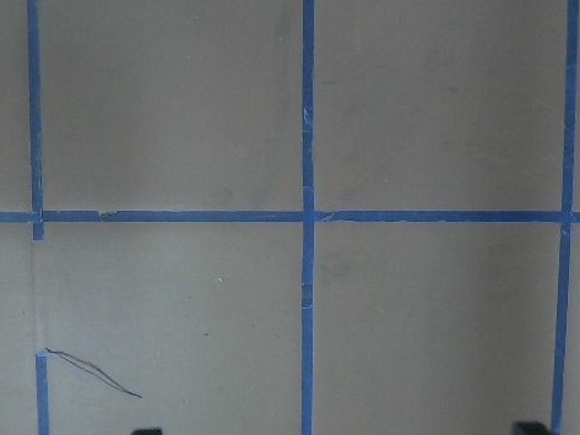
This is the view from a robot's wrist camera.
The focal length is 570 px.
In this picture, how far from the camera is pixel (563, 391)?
It's 536 mm away.
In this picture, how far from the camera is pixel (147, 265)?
It's 524 mm away.
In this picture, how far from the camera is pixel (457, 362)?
It's 533 mm away.
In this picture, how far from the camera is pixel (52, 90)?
It's 513 mm away.
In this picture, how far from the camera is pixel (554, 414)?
It's 537 mm away.
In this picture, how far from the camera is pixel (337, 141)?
It's 519 mm away.
